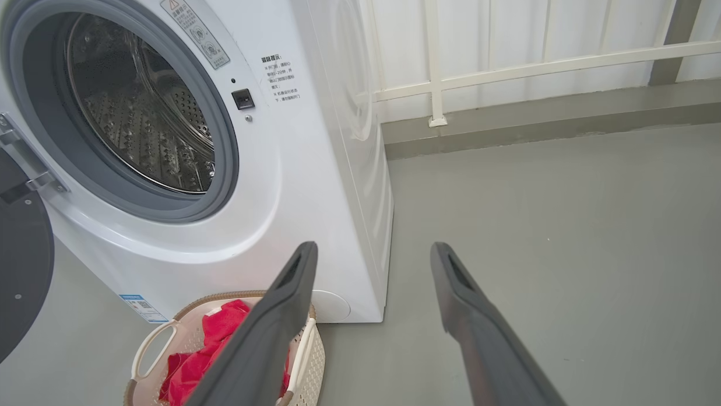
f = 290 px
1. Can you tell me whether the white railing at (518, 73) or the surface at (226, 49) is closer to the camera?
the surface at (226, 49)
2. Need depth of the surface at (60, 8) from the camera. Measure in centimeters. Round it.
30cm
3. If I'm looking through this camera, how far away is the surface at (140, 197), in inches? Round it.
19in
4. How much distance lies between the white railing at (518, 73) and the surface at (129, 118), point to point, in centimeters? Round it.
121cm
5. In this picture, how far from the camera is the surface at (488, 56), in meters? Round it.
1.07m
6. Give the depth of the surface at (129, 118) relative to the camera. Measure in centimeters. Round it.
60cm
